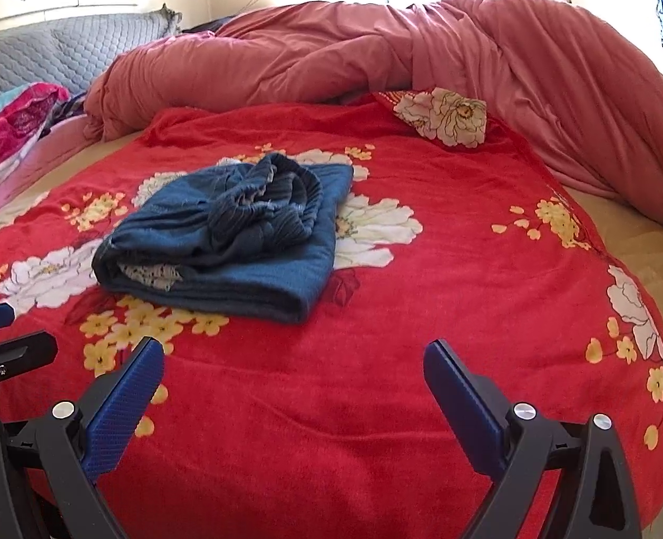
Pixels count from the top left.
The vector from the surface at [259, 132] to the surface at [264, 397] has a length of 508 millimetres.
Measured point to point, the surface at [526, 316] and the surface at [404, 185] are 224 millimetres apart.
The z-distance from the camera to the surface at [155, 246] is 195 millimetres.
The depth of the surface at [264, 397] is 154 millimetres.
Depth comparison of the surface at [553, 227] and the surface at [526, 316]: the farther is the surface at [553, 227].
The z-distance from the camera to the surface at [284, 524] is 105 millimetres.
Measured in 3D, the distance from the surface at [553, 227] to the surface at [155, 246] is 363 millimetres.
